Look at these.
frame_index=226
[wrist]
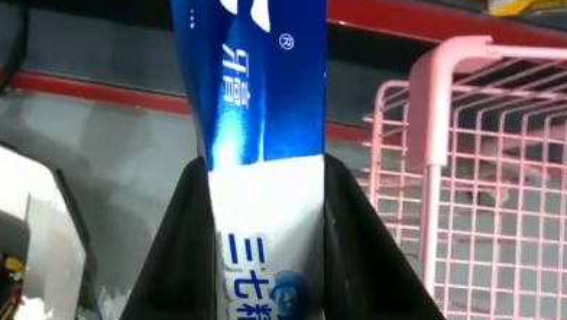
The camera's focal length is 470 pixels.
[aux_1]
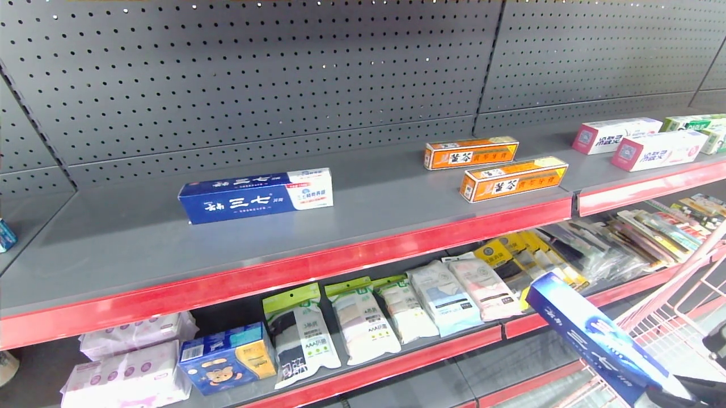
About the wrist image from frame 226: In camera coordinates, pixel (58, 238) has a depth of 67.3 cm.
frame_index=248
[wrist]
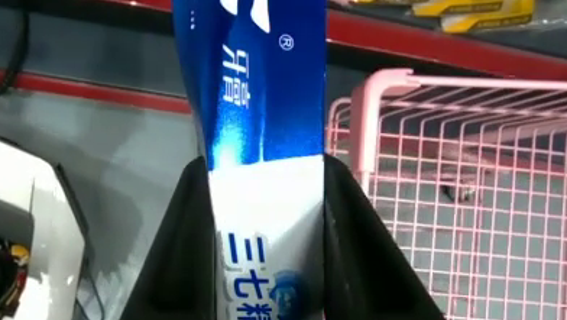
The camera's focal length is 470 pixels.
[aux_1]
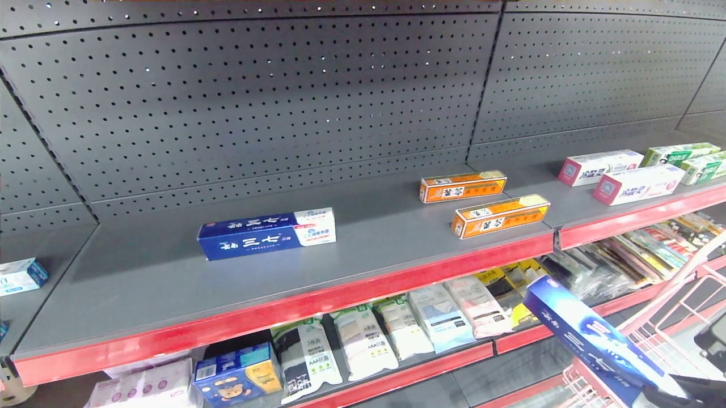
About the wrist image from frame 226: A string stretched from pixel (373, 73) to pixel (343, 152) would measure 17.7 cm.
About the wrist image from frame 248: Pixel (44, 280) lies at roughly 72.6 cm from the camera.
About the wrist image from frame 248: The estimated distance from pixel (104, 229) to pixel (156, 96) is 31.2 cm.
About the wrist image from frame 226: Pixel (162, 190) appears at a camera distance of 94.3 cm.
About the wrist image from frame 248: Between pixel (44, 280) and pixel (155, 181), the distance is 34.0 cm.
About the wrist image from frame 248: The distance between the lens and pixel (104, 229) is 98.4 cm.
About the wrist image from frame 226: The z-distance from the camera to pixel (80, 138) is 90.1 cm.
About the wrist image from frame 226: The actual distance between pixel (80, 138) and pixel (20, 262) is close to 29.7 cm.
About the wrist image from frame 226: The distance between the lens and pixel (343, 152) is 104.6 cm.
